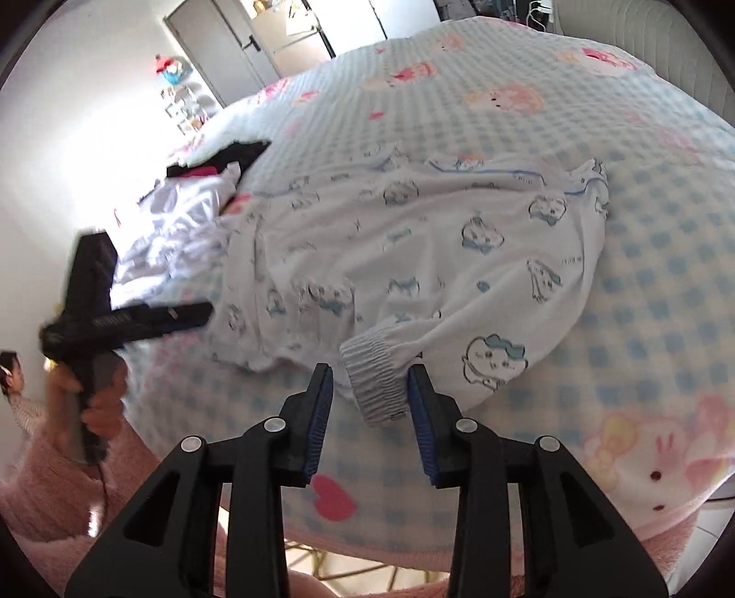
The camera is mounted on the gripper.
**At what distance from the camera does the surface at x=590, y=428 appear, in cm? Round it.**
12 cm

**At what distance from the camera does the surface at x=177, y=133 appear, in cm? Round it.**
203 cm

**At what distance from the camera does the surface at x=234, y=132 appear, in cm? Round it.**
89 cm

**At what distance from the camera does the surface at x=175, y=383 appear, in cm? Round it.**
27 cm

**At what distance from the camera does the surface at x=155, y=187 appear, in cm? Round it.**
46 cm

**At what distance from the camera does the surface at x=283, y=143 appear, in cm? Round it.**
57 cm

